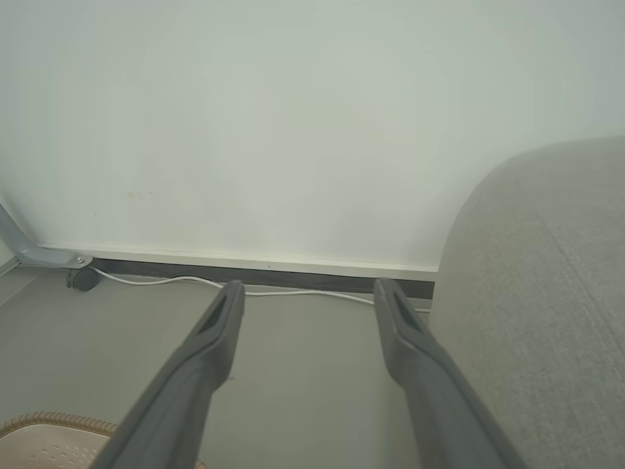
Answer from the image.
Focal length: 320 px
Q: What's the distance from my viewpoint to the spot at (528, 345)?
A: 16.7cm.
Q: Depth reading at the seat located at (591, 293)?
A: 15.4cm.
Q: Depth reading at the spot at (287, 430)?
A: 43.5cm.
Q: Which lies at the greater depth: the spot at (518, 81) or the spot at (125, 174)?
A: The spot at (125, 174).
